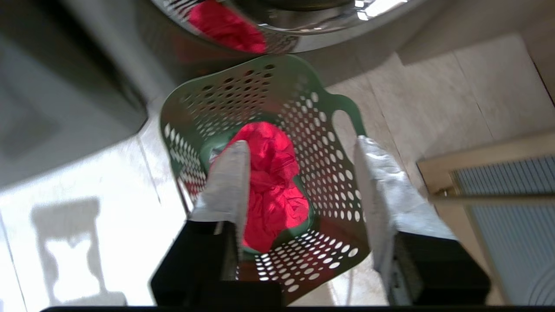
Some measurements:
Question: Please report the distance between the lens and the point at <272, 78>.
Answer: Depth: 21.3 in.

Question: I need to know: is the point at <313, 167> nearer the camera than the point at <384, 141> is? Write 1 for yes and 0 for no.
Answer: 1

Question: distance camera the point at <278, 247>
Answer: Roughly 27.4 in from the viewpoint.

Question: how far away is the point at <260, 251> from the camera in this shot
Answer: That's 26.7 in.

